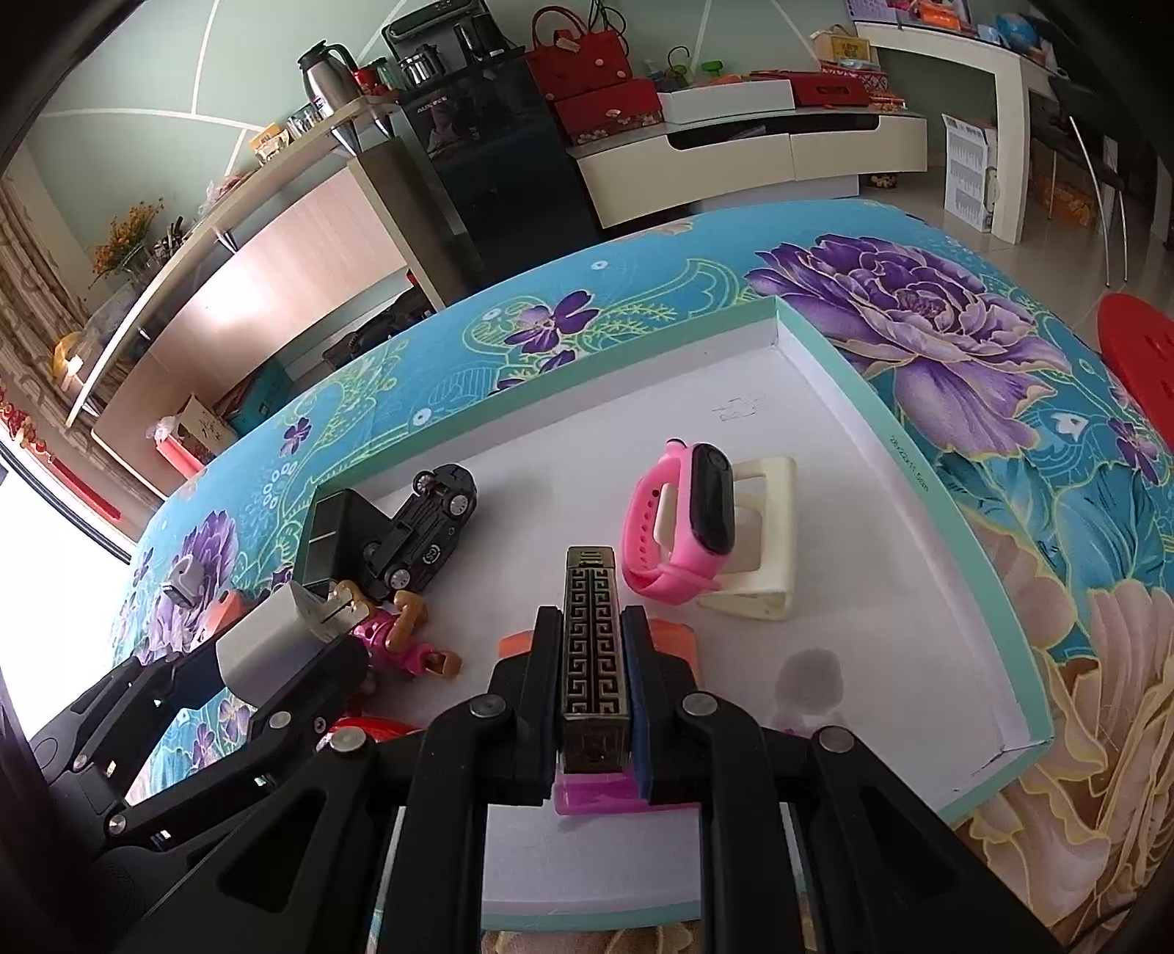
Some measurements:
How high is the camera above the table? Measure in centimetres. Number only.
16.1
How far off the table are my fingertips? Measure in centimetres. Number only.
3.9
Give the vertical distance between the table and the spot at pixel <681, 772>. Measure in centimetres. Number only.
8.4
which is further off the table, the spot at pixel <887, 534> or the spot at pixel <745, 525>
spot at pixel <745, 525>
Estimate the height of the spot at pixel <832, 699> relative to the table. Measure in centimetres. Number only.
0.0
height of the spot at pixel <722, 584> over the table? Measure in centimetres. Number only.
3.2
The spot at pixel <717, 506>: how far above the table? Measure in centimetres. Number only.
4.3
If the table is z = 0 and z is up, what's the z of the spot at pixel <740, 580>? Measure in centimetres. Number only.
3.1
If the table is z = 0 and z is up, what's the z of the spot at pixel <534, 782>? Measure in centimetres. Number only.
9.2
